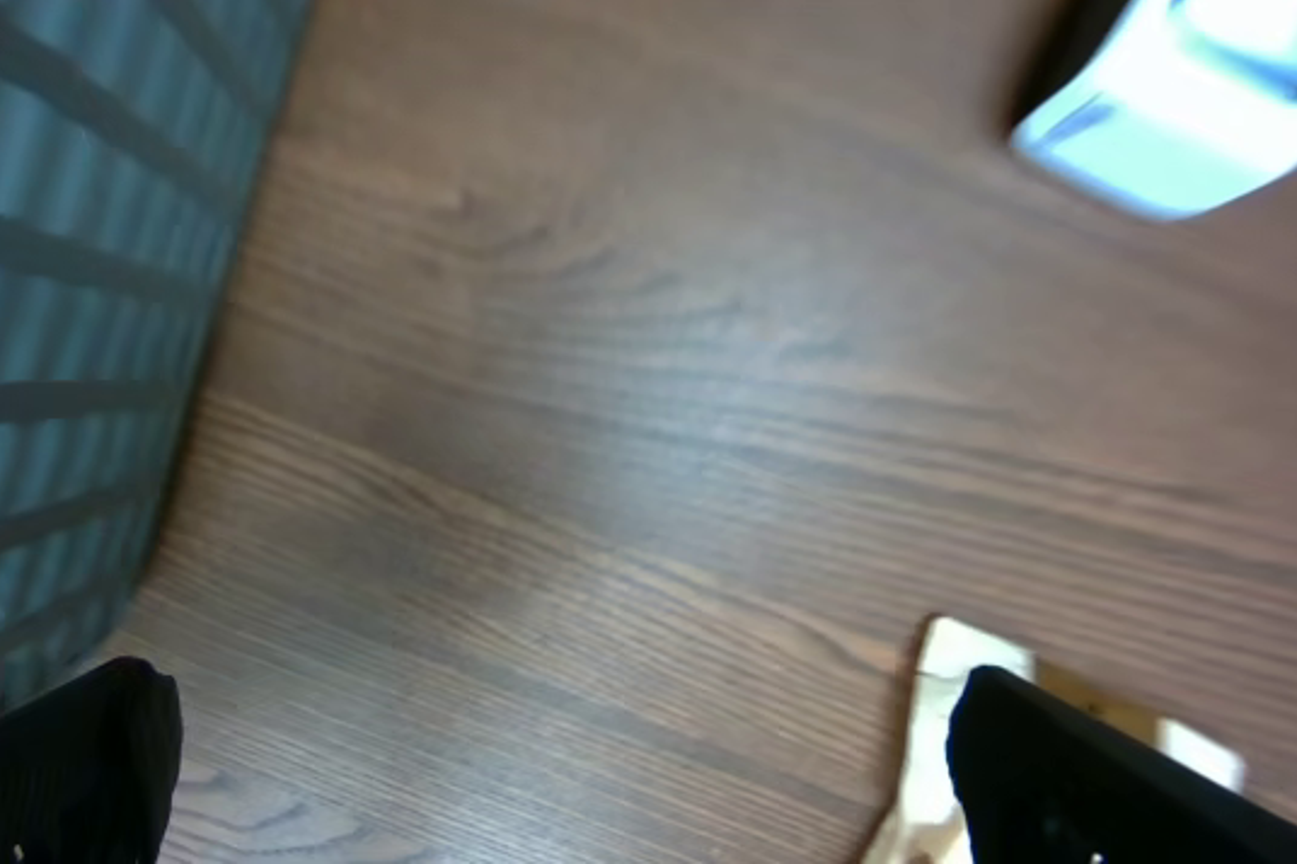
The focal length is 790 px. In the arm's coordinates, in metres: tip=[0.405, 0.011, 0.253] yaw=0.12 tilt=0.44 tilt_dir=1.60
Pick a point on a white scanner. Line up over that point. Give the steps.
White scanner: pixel (1172, 112)
Where the gripper would land: (521, 496)
Offset right in the image ≈ 0.243 m
Offset up in the image ≈ 0.153 m
Image right, in the arm's axes = (cos(yaw), sin(yaw)) = (cos(0.12), sin(0.12)) = (0.993, 0.120)
Image up, in the arm's axes = (-sin(yaw), cos(yaw)) = (-0.120, 0.993)
Move = offset right * image right + offset up * image up = 0.243 * (0.993, 0.120) + 0.153 * (-0.120, 0.993) = (0.223, 0.181) m
New position = tip + move = (0.405, 0.011) + (0.223, 0.181) = (0.628, 0.192) m
Distance to move = sqrt(0.223^2 + 0.181^2) = 0.287 m
Lined up before moving (within 0.02 m)? 0.287 >= 0.02, so no
